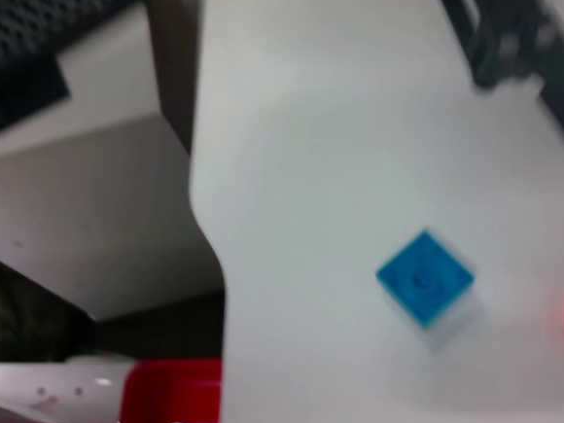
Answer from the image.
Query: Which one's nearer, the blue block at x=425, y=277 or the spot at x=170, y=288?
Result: blue block at x=425, y=277
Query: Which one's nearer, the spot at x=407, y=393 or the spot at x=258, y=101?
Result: spot at x=407, y=393
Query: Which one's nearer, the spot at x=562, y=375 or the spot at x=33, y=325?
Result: spot at x=562, y=375
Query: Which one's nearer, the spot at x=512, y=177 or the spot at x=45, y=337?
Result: spot at x=512, y=177
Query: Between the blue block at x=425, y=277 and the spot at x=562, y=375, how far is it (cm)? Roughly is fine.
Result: 7
